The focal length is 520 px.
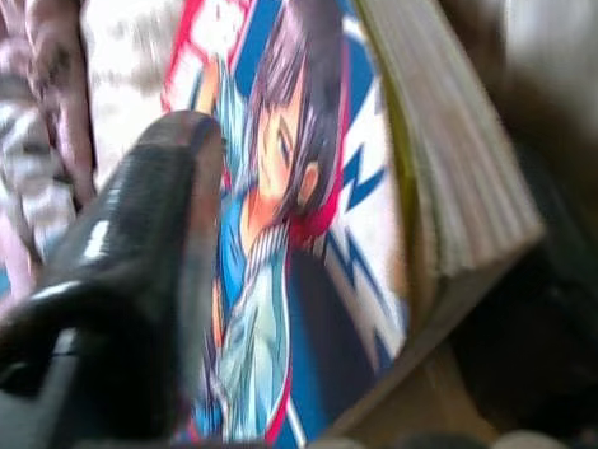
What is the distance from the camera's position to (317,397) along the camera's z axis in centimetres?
9.1

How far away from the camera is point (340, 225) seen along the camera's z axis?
85mm

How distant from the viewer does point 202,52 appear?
175 millimetres

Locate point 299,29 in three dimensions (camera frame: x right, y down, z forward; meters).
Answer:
(0.000, -0.042, 0.107)

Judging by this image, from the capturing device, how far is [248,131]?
13.7cm

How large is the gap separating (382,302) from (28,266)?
40.6cm

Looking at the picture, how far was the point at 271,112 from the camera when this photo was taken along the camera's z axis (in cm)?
12.3

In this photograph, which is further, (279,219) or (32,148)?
(32,148)

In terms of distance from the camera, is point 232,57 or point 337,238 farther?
point 232,57

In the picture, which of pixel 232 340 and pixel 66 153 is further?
pixel 66 153

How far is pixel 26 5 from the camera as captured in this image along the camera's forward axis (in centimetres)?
43.9

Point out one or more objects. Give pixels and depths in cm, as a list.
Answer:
- comic book (289,191): 11.2 cm

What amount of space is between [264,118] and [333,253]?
0.175 feet

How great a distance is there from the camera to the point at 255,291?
0.126 meters

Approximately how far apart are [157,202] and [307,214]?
4.3cm

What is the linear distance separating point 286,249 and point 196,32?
0.107 metres

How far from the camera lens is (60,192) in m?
0.417

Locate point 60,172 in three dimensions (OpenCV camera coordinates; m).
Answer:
(-0.198, -0.044, 0.426)
